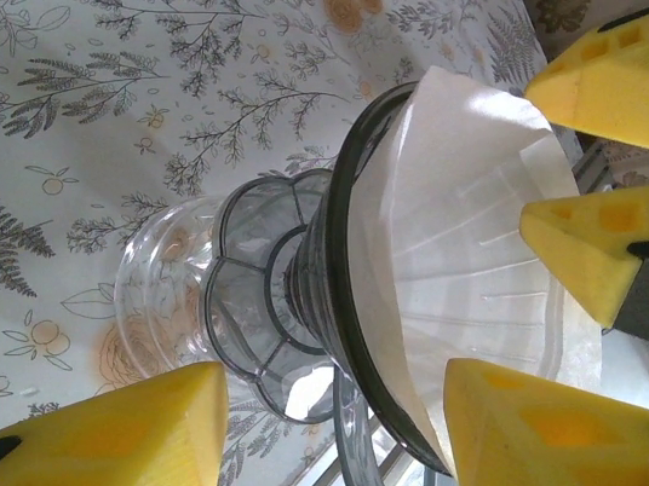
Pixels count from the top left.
Fingertips to the white paper coffee filter, what's the distance? No need to be exact.

The straight-line distance between the gripper tips and the white paper coffee filter is 9 centimeters.

